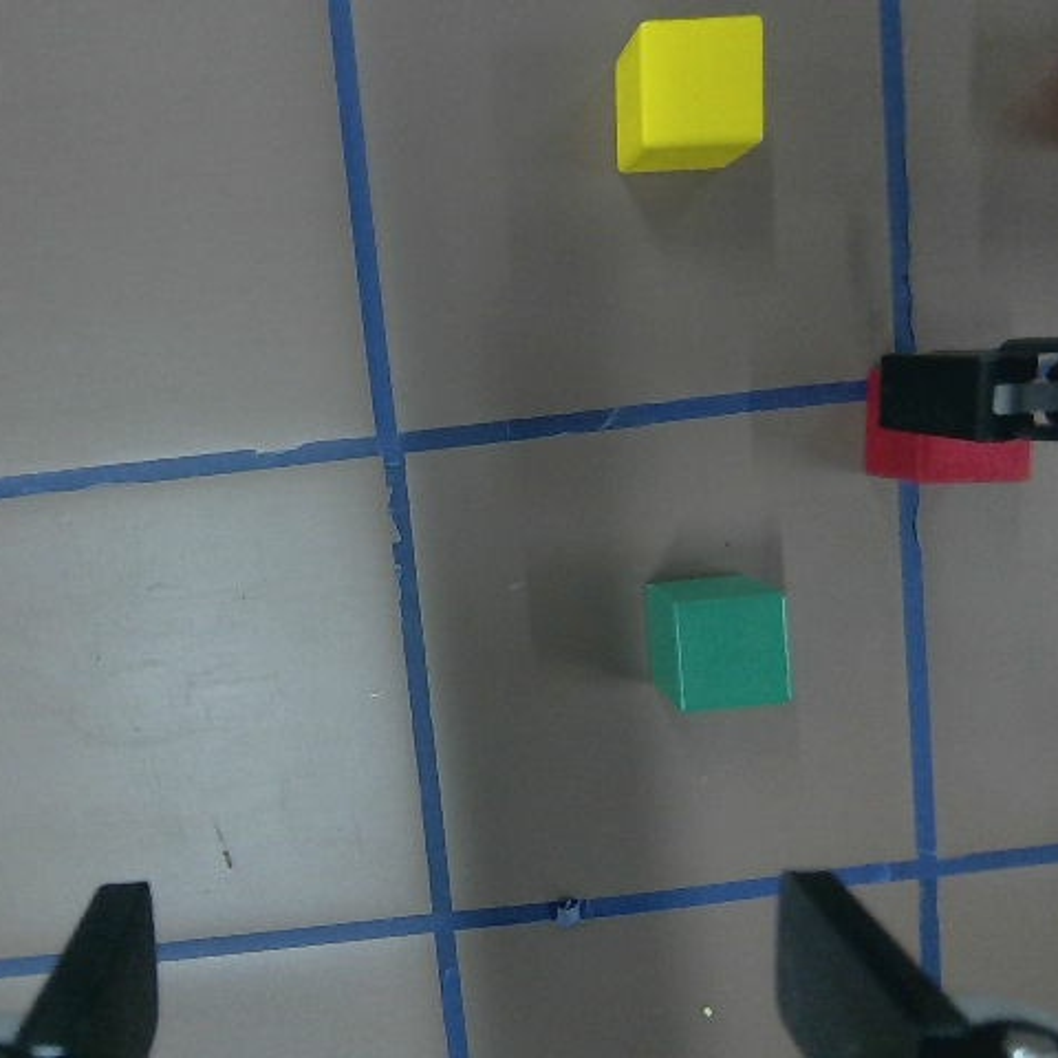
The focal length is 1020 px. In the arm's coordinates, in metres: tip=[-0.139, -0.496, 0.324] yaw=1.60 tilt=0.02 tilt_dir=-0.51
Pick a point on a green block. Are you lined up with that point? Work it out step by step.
Green block: at (717, 629)
Going straight down, the gripper lands at: (410, 571)
Error right in the image ≈ 0.131 m
Error up in the image ≈ -0.019 m
Image right, in the arm's axes = (cos(yaw), sin(yaw)) = (cos(1.60), sin(1.60)) = (-0.029, 1.000)
Image up, in the arm's axes = (-sin(yaw), cos(yaw)) = (-1.000, -0.029)
Move = error right × image right + error up × image up = 0.131 × (-0.029, 1.000) + (-0.019) × (-1.000, -0.029) = (0.015, 0.132) m
Goal = tip + move = (-0.139, -0.496) + (0.015, 0.132) = (-0.124, -0.364) m
Distance to move = √(0.015² + 0.132²) = 0.133 m
Lined up (within 0.02 m)? 0.133 ≥ 0.02, so no
